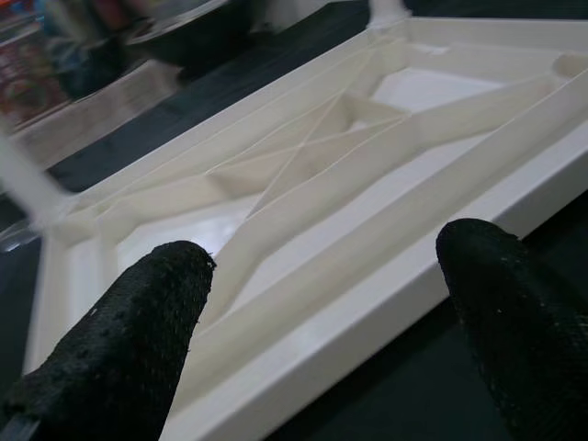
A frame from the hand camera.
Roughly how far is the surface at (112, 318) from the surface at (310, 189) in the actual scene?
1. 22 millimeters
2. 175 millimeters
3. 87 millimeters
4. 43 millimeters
2.
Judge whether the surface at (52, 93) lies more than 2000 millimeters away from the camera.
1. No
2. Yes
1.
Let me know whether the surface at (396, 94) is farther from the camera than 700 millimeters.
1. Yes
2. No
2.
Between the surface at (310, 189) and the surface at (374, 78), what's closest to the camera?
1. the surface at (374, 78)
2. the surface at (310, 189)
2.
